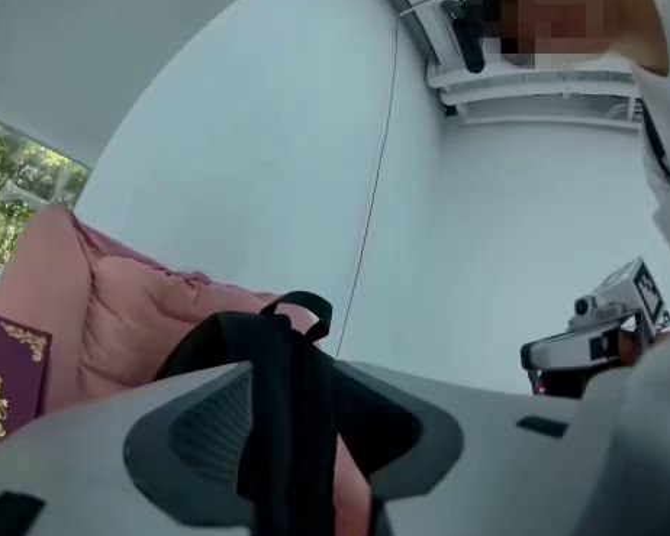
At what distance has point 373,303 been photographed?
1009 millimetres

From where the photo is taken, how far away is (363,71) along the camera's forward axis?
2.340ft

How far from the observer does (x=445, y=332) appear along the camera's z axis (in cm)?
120.8

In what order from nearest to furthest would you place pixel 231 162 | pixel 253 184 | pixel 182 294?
pixel 182 294 → pixel 231 162 → pixel 253 184

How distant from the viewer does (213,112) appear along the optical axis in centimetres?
36.3

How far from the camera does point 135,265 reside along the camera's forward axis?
0.916 ft

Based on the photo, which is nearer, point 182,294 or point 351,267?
point 182,294

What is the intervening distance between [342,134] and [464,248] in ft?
3.399

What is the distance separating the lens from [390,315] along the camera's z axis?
1.181 meters

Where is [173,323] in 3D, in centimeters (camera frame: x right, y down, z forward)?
(-26.3, 9.9, 29.8)

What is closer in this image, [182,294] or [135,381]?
[135,381]

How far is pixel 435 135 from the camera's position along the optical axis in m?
1.422

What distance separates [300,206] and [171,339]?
0.466 metres

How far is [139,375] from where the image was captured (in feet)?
0.777

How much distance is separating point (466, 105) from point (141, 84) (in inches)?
80.93

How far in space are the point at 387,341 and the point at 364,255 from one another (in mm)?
602

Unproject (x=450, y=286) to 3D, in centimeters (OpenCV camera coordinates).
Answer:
(68.8, 11.2, 127.3)

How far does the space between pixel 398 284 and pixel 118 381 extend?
45.91 inches

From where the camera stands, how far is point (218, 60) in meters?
0.326

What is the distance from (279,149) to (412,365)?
4.225ft

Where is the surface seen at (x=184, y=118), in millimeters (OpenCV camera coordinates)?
(-295, -308, 318)

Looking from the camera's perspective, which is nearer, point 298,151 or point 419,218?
point 298,151

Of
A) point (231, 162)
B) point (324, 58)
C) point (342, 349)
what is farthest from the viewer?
point (342, 349)
